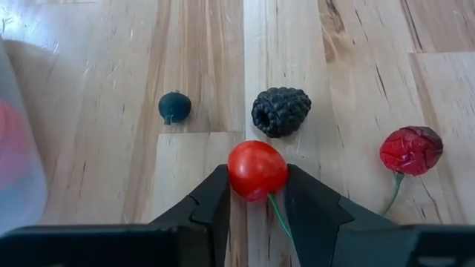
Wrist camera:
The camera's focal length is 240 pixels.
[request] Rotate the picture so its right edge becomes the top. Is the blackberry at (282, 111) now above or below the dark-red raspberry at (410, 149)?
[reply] Below.
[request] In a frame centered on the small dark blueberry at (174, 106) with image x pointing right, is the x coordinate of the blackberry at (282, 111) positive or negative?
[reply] Positive.
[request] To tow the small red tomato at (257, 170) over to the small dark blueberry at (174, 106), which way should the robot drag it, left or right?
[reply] Left.
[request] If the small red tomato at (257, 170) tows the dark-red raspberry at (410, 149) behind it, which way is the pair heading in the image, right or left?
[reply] Left.
